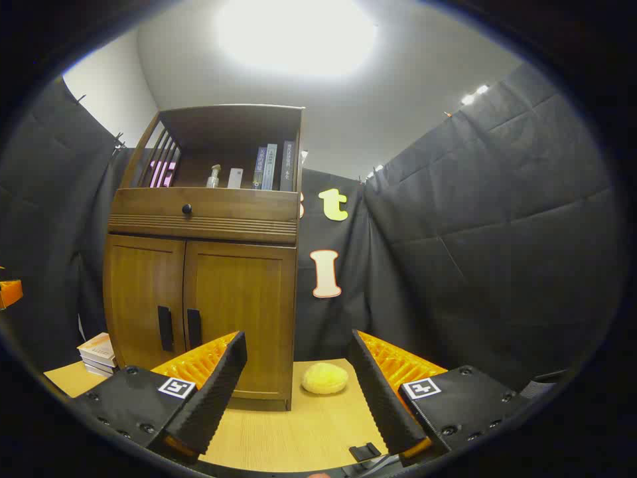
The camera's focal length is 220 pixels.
What's the depth to the point at (x=267, y=249)? Reply in plain English. -> I'd estimate 48.9 centimetres.
Does the camera see the point at (x=210, y=190) at a greater distance than the point at (x=450, y=203)? Answer yes or no. -> no
the depth at the point at (x=417, y=238)? Reply in plain English. -> The camera is 92.9 centimetres from the point at (x=417, y=238).
What distance separates the point at (x=190, y=139) from the camera? Reply in plain English. -> Its depth is about 72.8 centimetres.
please estimate depth for the point at (x=233, y=231)
Reply in plain English. -> 48.0 centimetres from the camera.
